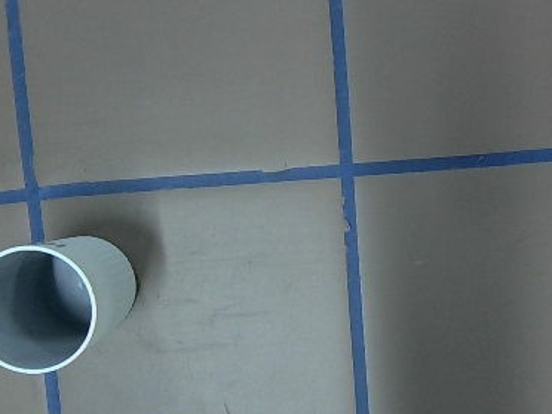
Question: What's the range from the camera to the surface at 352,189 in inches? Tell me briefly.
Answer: About 20.4 inches.

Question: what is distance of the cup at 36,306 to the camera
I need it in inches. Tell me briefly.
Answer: Depth: 20.9 inches.

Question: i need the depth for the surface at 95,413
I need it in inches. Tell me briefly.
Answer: About 21.8 inches from the camera.

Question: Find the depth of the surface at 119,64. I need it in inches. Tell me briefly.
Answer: Approximately 20.9 inches.

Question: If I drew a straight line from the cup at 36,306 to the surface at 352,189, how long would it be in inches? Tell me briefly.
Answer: Around 9.9 inches, point to point.

